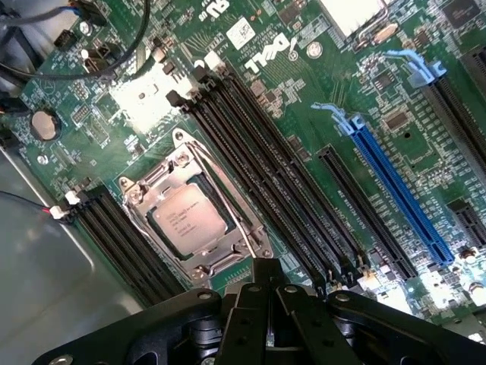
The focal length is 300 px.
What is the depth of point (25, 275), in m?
0.191
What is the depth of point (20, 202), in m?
0.213
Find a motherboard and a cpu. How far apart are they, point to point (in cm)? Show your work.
Motherboard: pixel (304, 114), depth: about 17.0 cm
Cpu: pixel (187, 221), depth: about 19.9 cm
Offset in the image plane: about 9.7 cm
Depth offset = 19.9 - 17.0 = 2.9 cm
Total distance = sqrt(offset in the image plane^2 + depth offset^2) = sqrt(9.7^2 + 2.9^2) = 10.1 cm
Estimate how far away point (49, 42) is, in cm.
21.2
